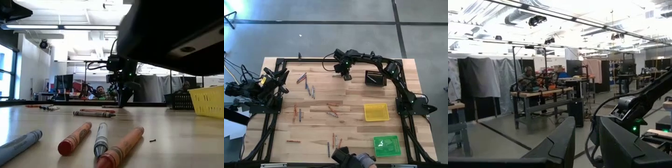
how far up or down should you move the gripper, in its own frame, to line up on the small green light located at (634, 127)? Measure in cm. 17.8 cm down in the tool frame.
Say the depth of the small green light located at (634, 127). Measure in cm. I'd say 45.0 cm.
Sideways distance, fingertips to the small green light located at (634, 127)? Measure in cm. It comes to 15.1 cm to the right.
